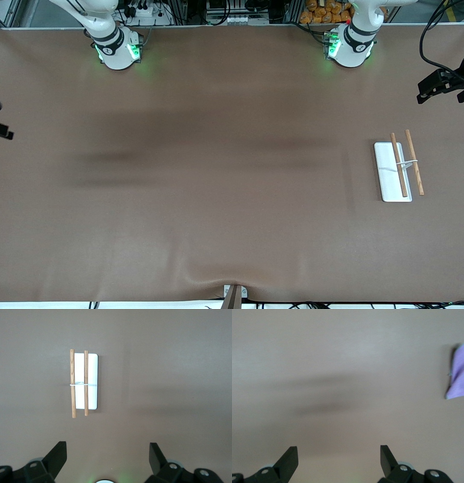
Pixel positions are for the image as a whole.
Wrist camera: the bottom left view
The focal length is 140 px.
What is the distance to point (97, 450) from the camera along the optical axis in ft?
2.204

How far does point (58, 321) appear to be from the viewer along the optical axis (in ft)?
1.882

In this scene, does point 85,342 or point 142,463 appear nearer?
point 85,342

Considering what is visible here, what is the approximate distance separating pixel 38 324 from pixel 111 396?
428 millimetres

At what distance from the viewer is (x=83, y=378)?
0.607 meters

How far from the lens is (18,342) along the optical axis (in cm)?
59.2

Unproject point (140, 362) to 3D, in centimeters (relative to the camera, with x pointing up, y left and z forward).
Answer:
(14.8, -9.9, 59.4)

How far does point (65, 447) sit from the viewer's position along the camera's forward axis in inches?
6.48

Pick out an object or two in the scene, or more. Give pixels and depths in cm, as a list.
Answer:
- whole rack (84, 383): 51.2 cm

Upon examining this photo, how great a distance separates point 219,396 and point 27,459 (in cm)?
95.2

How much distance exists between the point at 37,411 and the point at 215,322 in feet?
2.784

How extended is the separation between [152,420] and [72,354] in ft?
1.415

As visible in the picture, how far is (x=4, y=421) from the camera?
0.656 metres

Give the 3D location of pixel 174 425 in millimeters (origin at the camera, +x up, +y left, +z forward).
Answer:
(-128, -262, 638)

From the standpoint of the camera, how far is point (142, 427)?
2.113 ft

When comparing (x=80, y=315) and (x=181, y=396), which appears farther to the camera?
(x=181, y=396)

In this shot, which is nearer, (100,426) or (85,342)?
(85,342)

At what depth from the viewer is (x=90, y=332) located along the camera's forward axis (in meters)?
0.578
